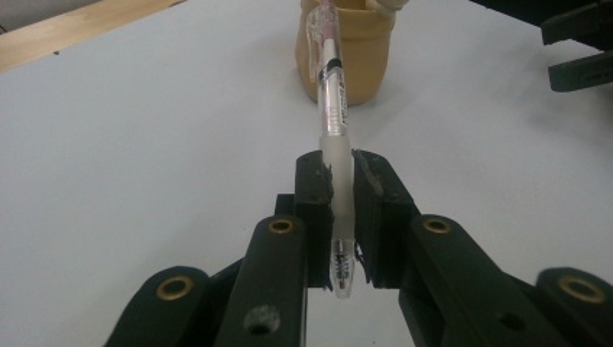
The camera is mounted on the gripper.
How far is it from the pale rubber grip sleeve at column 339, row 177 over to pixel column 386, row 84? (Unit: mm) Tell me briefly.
Best guess: 220 mm.

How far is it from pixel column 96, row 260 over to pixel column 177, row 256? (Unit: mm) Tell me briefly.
Best guess: 45 mm.

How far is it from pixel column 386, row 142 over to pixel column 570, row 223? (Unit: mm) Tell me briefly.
Best guess: 135 mm.

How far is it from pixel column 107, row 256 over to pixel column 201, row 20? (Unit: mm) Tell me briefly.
Best guess: 259 mm.

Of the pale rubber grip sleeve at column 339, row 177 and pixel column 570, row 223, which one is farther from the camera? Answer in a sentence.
Pixel column 570, row 223 is the farther one.

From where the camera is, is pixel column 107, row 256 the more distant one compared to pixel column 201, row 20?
no

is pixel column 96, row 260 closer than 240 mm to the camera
yes

